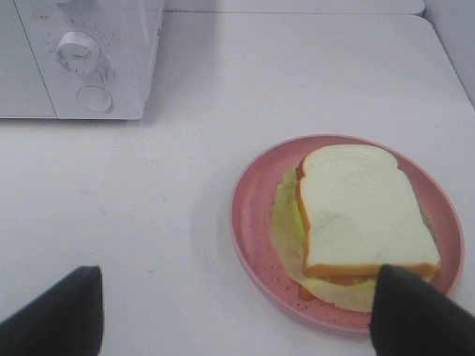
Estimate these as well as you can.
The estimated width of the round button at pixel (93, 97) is 1.4 inches.
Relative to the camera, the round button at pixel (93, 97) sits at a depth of 19.4 inches.
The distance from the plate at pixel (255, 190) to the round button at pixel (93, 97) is 7.7 inches.
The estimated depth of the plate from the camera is 18.2 inches.
